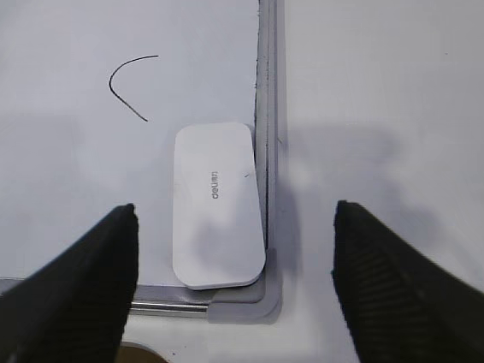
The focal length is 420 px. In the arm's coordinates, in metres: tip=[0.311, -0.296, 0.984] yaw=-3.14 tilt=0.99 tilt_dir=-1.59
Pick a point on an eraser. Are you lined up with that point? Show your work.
Eraser: pixel (218, 204)
Going straight down, the gripper lands at: (222, 334)
Gap right in the image ~ -0.004 m
Gap up in the image ~ 0.080 m
Image right, in the arm's axes = (cos(yaw), sin(yaw)) = (cos(-3.14), sin(-3.14)) = (-1.000, -0.002)
Image up, in the arm's axes = (-sin(yaw), cos(yaw)) = (0.002, -1.000)
Move = gap right * image right + gap up * image up = -0.004 * (-1.000, -0.002) + 0.080 * (0.002, -1.000) = (0.004, -0.080) m
New position = tip + move = (0.311, -0.296) + (0.004, -0.080) = (0.315, -0.376) m
Length of the move = sqrt(0.004**2 + (-0.080)**2) = 0.080 m
Lined up (within 0.02 m)? 0.080 >= 0.02, so no
